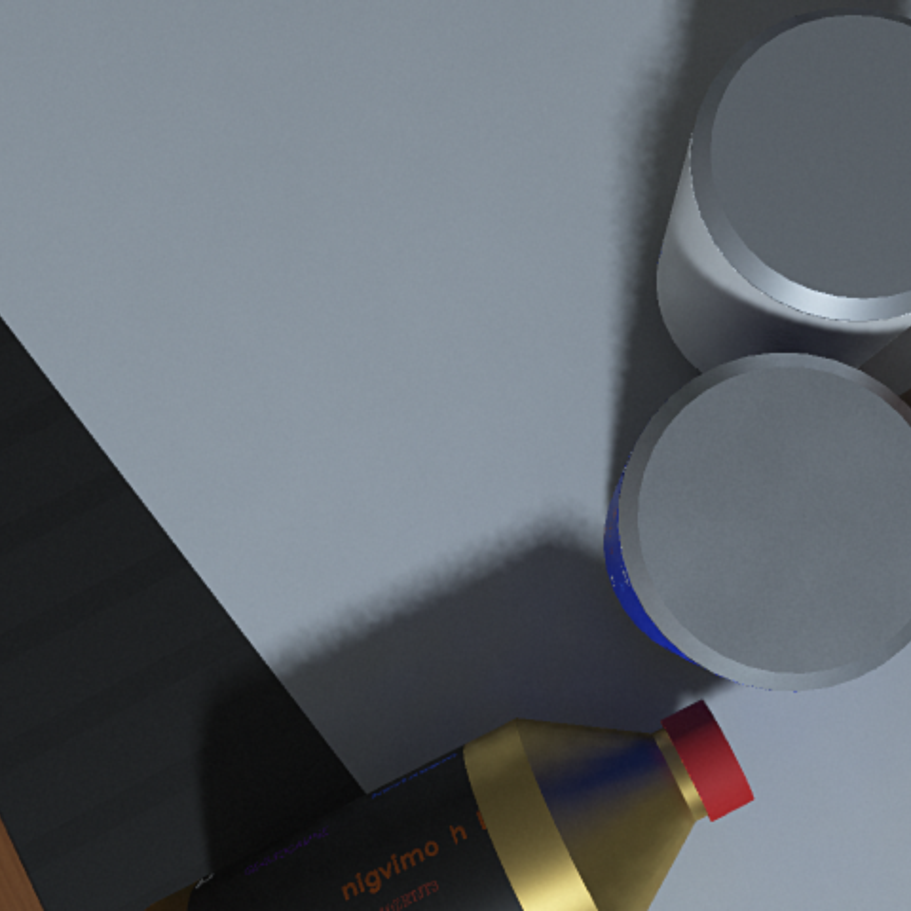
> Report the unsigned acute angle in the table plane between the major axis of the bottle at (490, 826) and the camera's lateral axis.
26 degrees
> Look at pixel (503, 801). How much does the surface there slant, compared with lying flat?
33 degrees
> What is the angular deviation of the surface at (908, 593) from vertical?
90 degrees
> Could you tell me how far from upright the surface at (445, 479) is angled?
90 degrees
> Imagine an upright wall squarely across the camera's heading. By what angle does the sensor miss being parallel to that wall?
81 degrees
